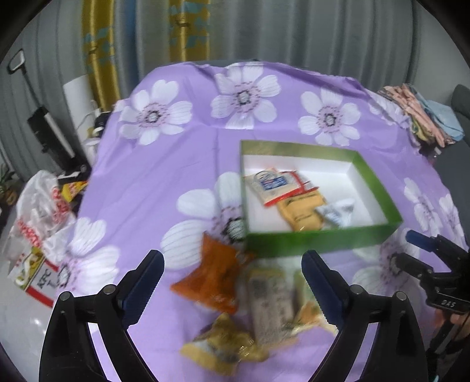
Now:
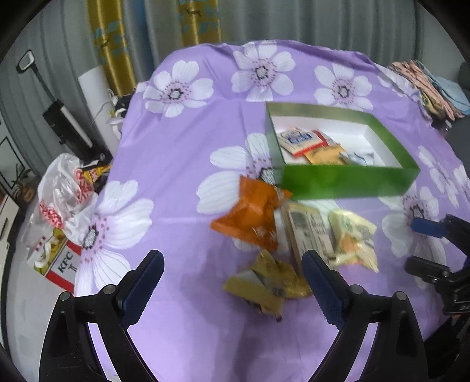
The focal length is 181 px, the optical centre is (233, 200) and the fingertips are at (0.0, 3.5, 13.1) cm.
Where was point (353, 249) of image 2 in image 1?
[311, 321]
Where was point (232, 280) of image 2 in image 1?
[187, 348]
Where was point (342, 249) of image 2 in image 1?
[301, 320]
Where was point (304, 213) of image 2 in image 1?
[266, 280]
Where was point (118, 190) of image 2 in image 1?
[87, 229]
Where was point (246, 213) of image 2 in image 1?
[205, 279]
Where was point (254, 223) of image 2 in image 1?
[213, 290]
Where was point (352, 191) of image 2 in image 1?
[325, 246]
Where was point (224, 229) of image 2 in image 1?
[183, 292]
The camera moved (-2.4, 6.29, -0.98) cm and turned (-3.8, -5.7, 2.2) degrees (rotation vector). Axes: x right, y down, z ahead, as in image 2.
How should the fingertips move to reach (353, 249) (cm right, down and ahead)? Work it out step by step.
In image 1: (311, 321)
Lens distortion: too large to triangulate
Depth ≈ 16.0 cm
Right of the camera ≈ 12.9 cm
Down from the camera ≈ 5.3 cm
Offset = (right, down, depth) - fingertips = (12.9, 5.3, 16.0) - (0.0, 3.5, 13.1) = (12.9, 1.8, 2.9) cm
Between the fingers? no
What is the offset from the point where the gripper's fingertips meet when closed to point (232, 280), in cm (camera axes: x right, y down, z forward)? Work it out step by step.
In image 1: (187, 348)
Lens distortion: too large to triangulate
Depth ≈ 15.2 cm
Right of the camera ≈ -0.1 cm
Down from the camera ≈ 7.2 cm
Offset = (right, down, depth) - fingertips = (-0.1, 7.2, 15.2) - (0.0, 3.5, 13.1) = (-0.1, 3.7, 2.1) cm
Between the fingers? no
